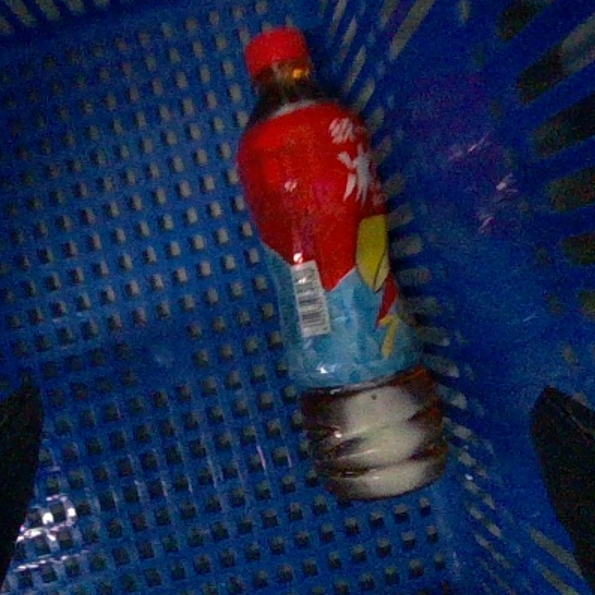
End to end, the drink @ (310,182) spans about 23 centimetres.
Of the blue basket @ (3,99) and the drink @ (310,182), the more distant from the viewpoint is the blue basket.
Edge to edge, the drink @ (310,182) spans 6 centimetres.
